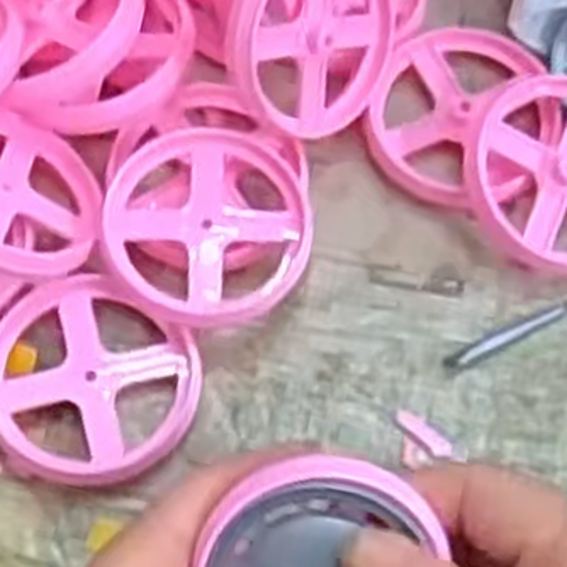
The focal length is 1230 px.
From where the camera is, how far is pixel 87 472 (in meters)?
0.36

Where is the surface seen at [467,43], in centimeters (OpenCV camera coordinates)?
(6.3, -8.2, 42.3)

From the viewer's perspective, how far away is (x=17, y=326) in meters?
0.38

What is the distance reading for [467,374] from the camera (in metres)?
0.39

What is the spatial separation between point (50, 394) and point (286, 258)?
82 millimetres

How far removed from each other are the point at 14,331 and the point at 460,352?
139 millimetres

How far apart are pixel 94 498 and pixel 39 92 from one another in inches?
5.01

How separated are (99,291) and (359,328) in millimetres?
83

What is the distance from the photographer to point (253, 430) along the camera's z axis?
1.239 feet

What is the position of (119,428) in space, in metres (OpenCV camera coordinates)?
(-0.049, 0.043, 0.371)

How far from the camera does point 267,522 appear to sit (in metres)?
0.31

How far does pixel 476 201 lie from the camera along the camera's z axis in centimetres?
39.3

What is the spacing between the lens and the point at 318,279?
40.0 centimetres

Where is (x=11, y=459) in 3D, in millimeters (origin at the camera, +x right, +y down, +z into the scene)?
(-82, 53, 370)

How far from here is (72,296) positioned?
0.39 metres

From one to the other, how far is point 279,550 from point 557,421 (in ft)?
0.37

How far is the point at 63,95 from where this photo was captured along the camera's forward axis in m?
0.39
